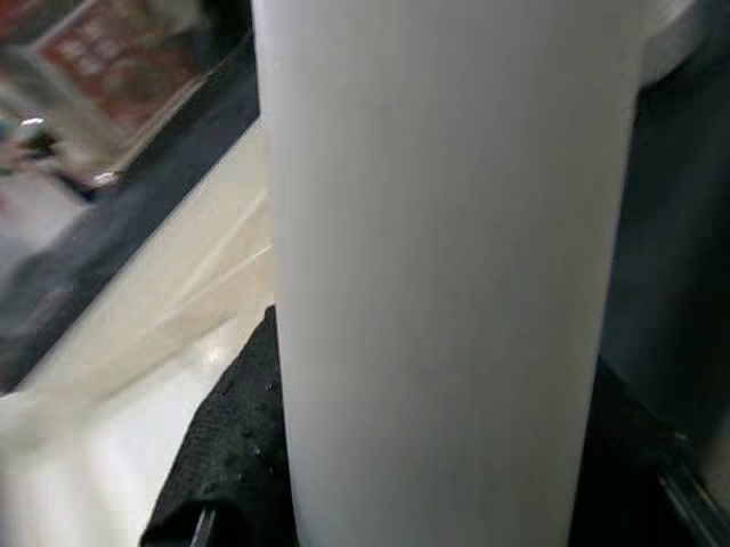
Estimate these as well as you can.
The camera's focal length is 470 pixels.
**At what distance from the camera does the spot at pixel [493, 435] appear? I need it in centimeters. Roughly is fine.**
About 5 cm from the camera.

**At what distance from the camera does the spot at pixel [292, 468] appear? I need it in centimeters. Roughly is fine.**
About 6 cm from the camera.

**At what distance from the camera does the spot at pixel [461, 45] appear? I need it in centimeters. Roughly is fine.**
About 5 cm from the camera.

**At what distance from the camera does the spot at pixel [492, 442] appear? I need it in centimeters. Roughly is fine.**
About 5 cm from the camera.

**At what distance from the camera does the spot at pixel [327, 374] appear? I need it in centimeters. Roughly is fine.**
About 5 cm from the camera.

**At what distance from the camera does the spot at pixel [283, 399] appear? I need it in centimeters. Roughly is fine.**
About 6 cm from the camera.

